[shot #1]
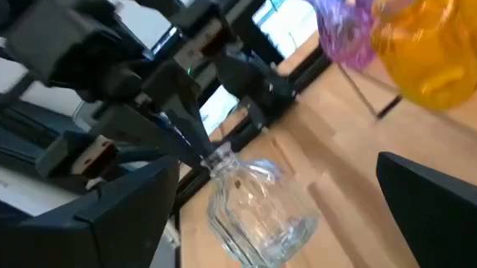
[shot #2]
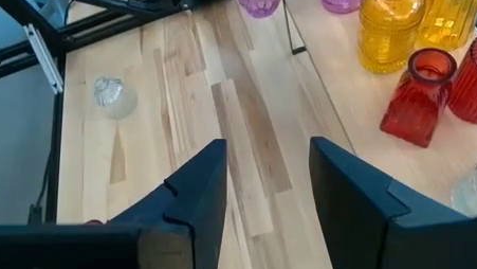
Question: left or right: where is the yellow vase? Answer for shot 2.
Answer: Right.

